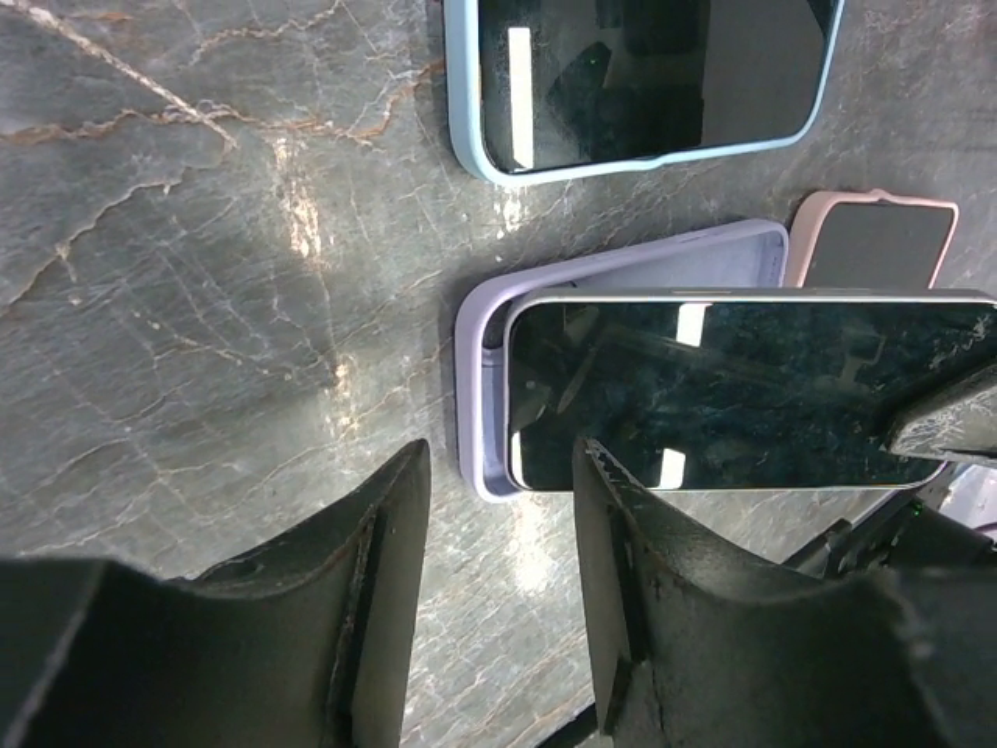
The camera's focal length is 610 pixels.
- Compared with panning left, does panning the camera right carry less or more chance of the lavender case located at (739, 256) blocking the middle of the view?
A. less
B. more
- B. more
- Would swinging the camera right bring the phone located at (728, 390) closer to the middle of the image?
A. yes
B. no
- A. yes
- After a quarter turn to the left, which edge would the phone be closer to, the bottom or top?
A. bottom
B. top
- B. top
